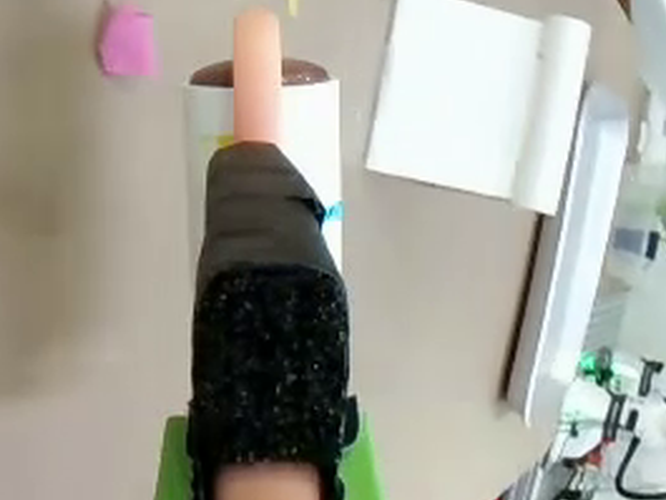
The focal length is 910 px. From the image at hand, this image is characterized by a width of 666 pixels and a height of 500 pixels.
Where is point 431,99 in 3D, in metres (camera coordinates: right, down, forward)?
(0.054, -0.081, 0.490)

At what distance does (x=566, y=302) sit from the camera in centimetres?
109.6

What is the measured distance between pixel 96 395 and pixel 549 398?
0.805 meters

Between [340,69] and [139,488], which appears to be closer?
[139,488]

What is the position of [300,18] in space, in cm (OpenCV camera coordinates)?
(-1.3, -10.2, 39.8)

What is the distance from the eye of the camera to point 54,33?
26.8 cm

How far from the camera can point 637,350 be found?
340.1cm

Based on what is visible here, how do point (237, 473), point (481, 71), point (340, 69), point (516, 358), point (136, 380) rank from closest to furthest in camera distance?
1. point (237, 473)
2. point (136, 380)
3. point (340, 69)
4. point (481, 71)
5. point (516, 358)

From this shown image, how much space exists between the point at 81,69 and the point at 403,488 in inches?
19.36

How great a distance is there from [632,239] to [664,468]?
604 mm

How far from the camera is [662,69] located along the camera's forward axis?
3.706 m

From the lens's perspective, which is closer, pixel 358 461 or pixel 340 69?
pixel 358 461

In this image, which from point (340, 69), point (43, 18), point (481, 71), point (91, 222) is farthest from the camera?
point (481, 71)

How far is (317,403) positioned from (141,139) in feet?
0.739

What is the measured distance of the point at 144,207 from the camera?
0.329 m

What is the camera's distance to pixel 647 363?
3068mm

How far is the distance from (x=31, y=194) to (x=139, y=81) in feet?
0.200

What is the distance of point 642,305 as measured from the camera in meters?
3.412

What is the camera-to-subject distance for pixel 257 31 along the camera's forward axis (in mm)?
182

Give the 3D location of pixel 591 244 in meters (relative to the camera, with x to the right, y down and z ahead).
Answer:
(0.326, -0.003, 1.122)

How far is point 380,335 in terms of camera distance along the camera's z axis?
57.0cm

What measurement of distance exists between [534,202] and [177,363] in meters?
0.224
